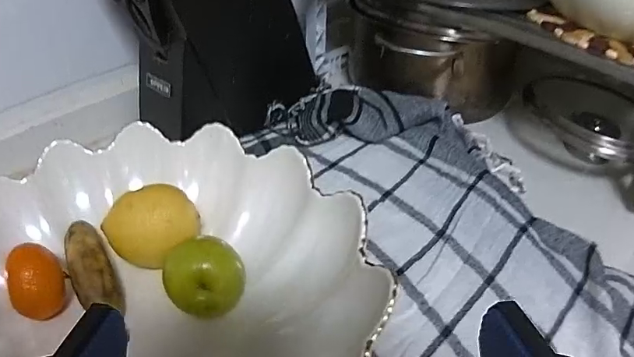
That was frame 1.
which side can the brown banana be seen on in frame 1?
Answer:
left
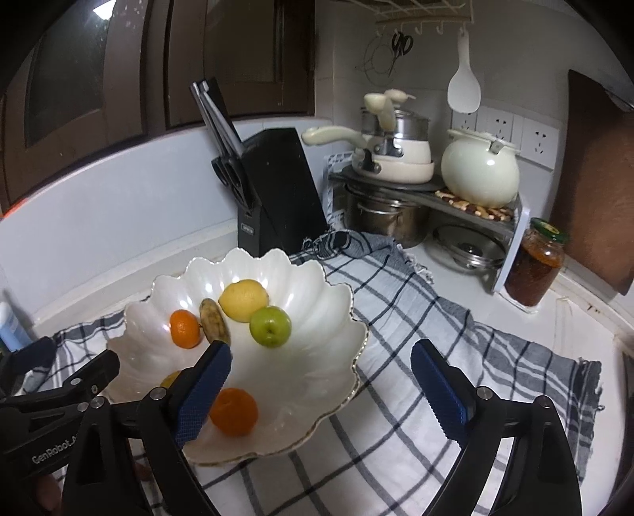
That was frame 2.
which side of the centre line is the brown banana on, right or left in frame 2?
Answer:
left
